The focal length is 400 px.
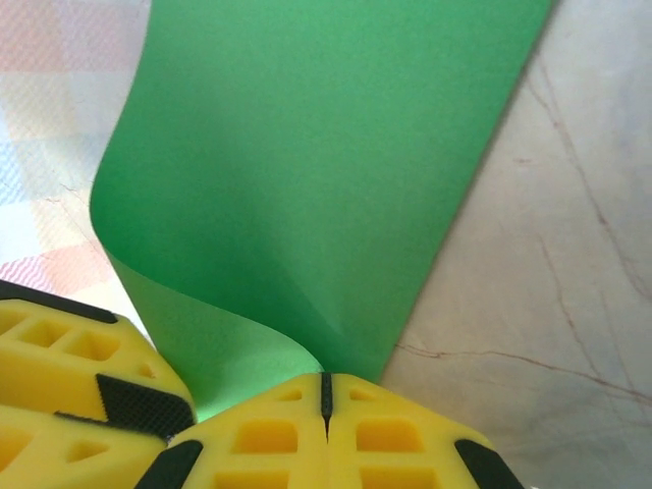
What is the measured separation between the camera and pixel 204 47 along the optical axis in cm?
9.6

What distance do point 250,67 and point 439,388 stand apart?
0.262 ft

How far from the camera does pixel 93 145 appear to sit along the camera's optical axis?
16.5cm

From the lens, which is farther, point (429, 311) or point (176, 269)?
point (176, 269)

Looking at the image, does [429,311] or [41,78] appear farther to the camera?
[41,78]

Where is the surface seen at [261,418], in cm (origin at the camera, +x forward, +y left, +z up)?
(7.1, 1.1, -3.1)

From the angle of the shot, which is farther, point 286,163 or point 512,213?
point 286,163

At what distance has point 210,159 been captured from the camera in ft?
0.35

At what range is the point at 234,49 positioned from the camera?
90 mm

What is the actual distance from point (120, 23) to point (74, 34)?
0.126 ft

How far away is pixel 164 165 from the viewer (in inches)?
4.59

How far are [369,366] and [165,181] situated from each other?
0.08m

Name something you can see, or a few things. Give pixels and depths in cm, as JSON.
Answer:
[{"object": "pastel checked wall", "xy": [41, 92], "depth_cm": 18.9}]

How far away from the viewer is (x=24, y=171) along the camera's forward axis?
10.06 inches

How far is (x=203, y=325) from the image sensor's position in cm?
10.6

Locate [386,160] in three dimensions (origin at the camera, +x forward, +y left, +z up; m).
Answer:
(0.073, -0.012, 0.016)

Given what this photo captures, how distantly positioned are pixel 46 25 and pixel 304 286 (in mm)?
159

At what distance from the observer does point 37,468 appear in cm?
6.4
